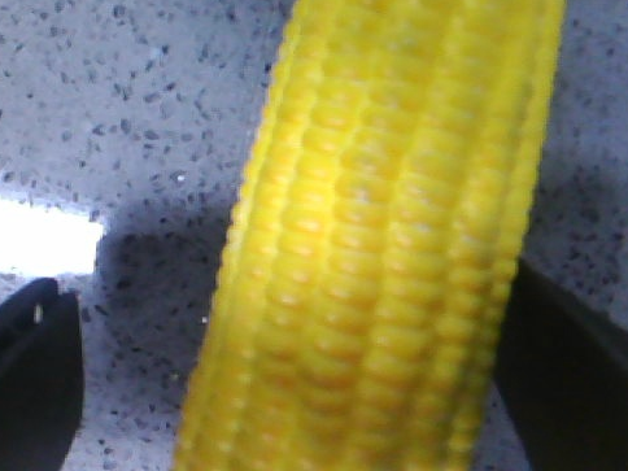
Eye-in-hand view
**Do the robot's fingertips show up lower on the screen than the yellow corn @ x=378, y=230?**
Yes.

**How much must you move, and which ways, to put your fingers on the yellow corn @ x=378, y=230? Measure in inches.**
0.5 inches to the right, 1.0 inches up and 0.5 inches back.

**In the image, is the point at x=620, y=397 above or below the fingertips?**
Below.

